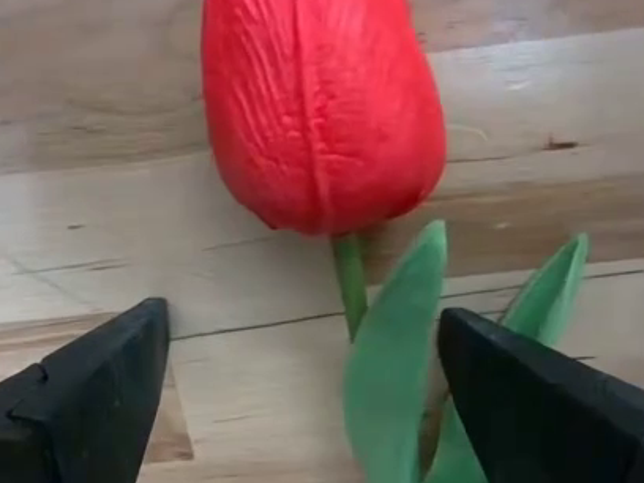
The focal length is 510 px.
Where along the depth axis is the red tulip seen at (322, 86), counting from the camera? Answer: 67 mm.
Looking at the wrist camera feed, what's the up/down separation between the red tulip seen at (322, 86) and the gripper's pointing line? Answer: Up by 51 mm.
